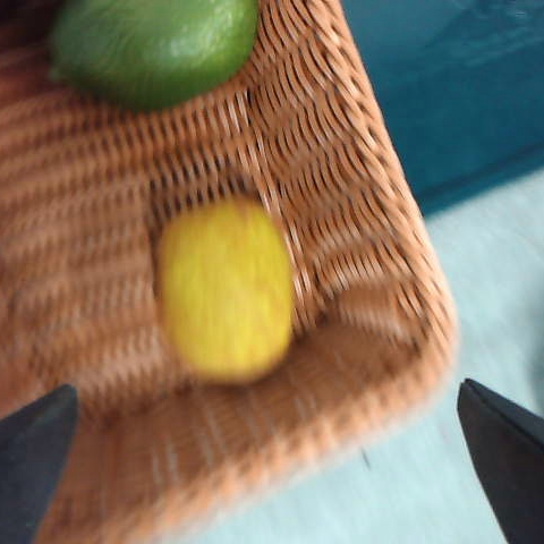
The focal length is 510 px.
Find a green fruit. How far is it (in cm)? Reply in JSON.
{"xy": [142, 53], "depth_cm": 19.1}
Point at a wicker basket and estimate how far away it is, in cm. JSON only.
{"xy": [41, 189], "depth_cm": 22.7}
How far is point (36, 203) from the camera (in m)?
0.226
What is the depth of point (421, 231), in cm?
19.6
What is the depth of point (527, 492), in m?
0.095
